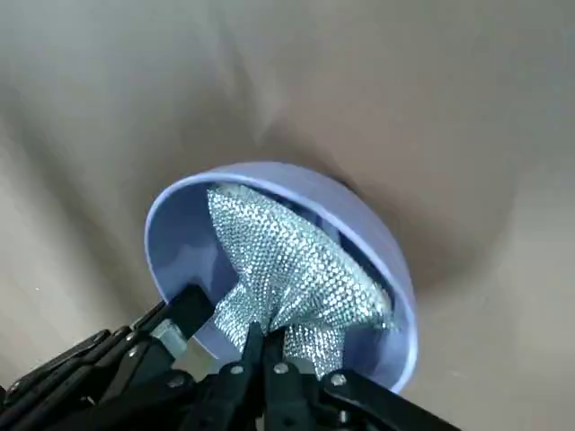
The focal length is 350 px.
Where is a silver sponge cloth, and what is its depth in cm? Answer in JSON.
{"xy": [300, 283], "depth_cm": 13.9}
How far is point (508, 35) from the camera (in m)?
0.118
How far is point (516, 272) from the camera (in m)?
0.157
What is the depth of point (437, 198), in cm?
15.7
